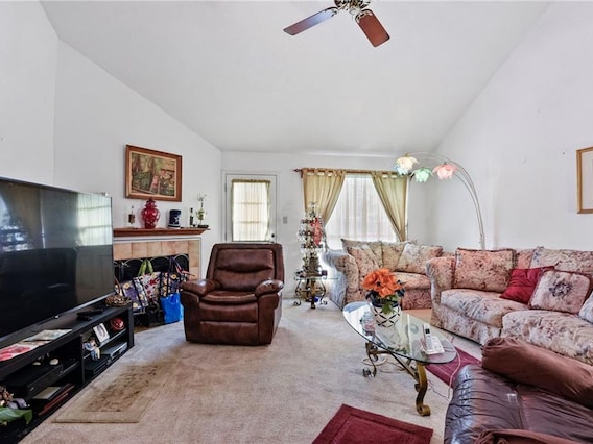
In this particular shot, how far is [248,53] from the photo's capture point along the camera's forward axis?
3.45 metres

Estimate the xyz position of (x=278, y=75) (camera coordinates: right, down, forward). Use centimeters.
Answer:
(-21, -171, 378)

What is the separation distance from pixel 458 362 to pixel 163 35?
3.90 metres

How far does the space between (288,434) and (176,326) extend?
2290 mm

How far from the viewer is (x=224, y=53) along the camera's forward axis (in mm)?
3421

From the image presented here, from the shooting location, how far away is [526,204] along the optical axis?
12.1ft

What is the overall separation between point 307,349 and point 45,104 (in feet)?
11.1

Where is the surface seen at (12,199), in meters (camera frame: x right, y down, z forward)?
(-1.65, -0.13, 1.88)

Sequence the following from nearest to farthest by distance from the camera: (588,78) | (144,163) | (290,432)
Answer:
(290,432) → (588,78) → (144,163)

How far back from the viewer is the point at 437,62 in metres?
3.76

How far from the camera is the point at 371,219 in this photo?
5550 millimetres

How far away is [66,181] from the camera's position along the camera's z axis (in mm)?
3285

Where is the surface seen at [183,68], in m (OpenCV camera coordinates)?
(-1.24, -1.69, 3.55)

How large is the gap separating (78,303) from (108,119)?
2153 millimetres

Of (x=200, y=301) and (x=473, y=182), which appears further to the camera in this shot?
(x=473, y=182)

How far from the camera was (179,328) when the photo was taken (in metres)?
3.63

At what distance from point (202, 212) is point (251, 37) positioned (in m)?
2.40

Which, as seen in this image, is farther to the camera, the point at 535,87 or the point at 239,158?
the point at 239,158

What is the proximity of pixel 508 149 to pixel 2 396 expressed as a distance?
504 cm

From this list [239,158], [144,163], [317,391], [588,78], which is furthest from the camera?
[239,158]

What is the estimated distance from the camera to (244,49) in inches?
134

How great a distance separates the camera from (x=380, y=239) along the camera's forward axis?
557 cm

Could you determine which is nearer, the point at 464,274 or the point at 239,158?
the point at 464,274
